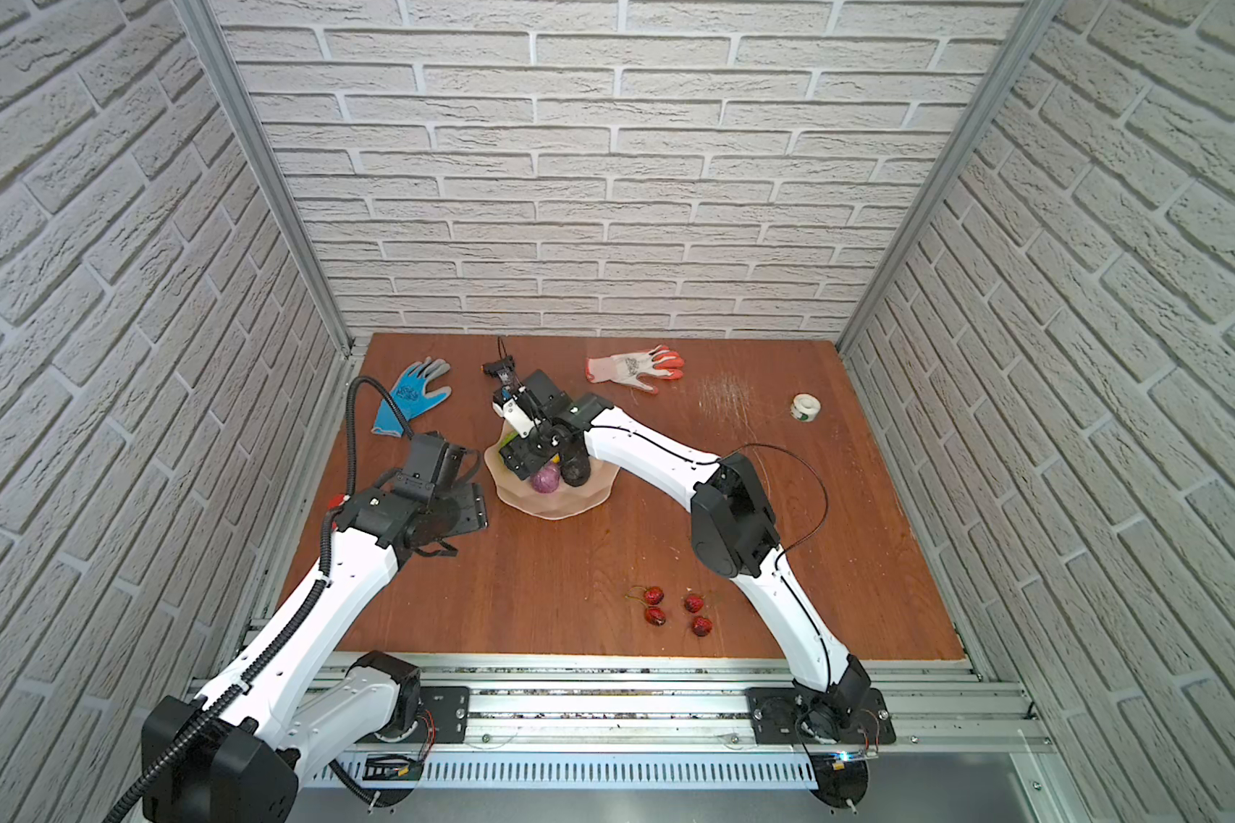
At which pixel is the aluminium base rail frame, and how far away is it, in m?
(580, 722), 0.755 m
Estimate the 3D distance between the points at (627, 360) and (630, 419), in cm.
52.0
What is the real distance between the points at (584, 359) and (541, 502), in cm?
39.2
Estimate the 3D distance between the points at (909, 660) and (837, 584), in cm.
14.0
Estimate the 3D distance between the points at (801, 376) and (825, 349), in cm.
12.9
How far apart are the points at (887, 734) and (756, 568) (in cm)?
38.8
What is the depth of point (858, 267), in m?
1.14
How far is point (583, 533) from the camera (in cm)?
94.0
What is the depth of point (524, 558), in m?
0.91
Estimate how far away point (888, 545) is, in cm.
93.9
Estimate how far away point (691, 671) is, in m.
0.82
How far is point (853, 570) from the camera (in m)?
0.91
